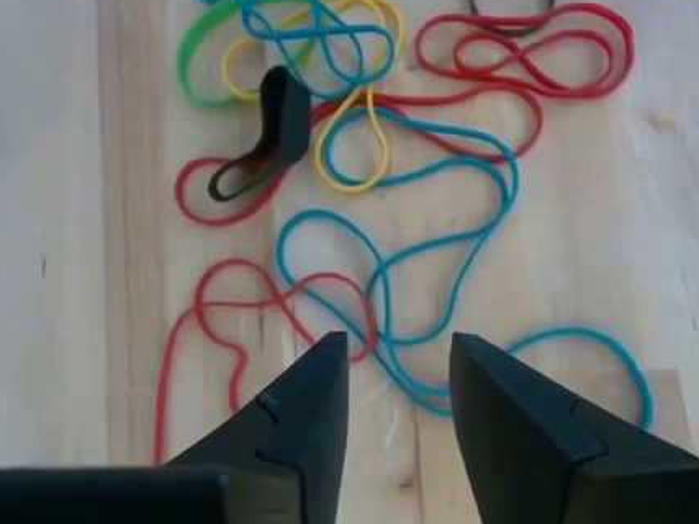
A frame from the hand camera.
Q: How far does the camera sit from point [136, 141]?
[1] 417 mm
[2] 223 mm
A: [2]
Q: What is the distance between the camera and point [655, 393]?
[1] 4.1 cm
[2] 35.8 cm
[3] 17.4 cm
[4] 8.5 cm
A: [3]
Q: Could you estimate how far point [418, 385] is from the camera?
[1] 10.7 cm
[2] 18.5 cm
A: [2]
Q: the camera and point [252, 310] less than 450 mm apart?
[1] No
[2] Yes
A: [2]
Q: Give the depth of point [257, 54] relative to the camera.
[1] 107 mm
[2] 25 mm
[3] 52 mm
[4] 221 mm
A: [4]
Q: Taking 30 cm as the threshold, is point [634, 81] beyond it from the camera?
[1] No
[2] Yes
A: [1]
